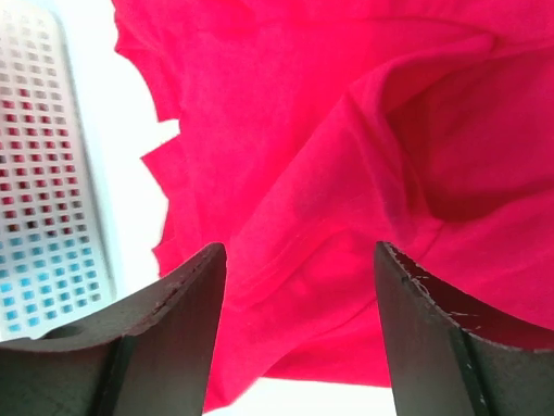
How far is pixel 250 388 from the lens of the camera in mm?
297

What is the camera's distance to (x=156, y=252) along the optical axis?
0.331 meters

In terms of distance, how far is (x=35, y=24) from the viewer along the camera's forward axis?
14.89 inches

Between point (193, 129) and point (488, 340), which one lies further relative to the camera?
point (193, 129)

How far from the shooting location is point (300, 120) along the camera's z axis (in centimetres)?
21.7

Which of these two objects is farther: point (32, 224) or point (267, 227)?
point (32, 224)

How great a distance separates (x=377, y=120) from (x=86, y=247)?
1.050 feet

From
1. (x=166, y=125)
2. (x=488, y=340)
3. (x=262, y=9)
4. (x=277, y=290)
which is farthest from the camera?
(x=166, y=125)

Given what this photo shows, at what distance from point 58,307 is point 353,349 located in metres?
0.265

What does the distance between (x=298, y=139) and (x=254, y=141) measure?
0.105ft

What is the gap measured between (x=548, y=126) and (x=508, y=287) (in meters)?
0.065

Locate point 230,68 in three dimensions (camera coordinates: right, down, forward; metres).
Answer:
(-0.027, -0.081, 0.249)

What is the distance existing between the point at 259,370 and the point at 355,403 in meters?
0.063

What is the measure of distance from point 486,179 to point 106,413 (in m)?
0.156

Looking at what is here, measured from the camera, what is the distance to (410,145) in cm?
18.4

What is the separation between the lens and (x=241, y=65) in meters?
0.241

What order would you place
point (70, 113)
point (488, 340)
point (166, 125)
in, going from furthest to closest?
1. point (70, 113)
2. point (166, 125)
3. point (488, 340)

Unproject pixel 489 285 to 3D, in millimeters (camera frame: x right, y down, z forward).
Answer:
(88, 32, 171)

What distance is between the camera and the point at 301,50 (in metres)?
0.209

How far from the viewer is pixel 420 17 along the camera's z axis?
168 millimetres

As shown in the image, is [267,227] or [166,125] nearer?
[267,227]

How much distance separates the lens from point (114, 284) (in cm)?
41.4

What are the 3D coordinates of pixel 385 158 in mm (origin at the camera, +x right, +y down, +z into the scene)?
(44, -20, 170)
